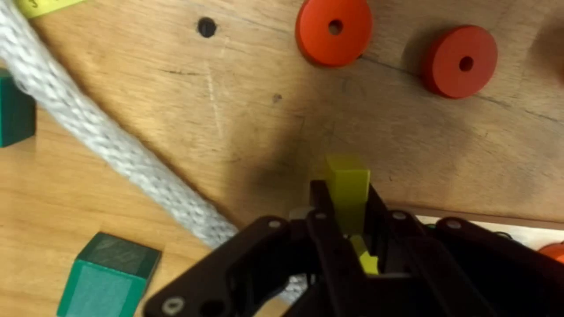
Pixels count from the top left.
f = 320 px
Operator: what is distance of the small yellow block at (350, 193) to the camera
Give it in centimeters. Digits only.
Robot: 14.5
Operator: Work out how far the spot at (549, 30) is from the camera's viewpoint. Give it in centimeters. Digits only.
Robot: 16.7
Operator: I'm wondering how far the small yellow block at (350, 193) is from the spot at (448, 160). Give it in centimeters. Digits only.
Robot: 7.8
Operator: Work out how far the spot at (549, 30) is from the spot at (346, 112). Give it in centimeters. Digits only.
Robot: 11.1
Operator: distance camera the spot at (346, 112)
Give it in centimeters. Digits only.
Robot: 17.3
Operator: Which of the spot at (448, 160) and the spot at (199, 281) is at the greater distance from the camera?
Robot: spot at (448, 160)
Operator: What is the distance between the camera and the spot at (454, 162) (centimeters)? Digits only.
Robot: 18.7
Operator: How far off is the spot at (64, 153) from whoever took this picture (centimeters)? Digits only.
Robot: 17.0
